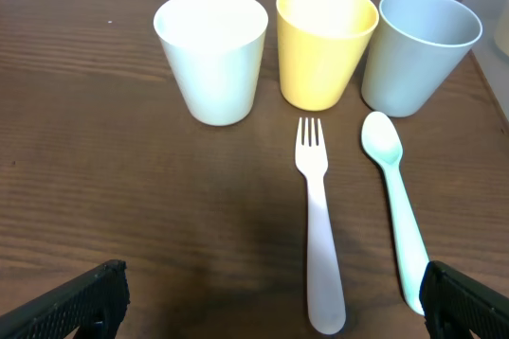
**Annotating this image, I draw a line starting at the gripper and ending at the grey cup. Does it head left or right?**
Right

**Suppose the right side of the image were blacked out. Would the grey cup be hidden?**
Yes

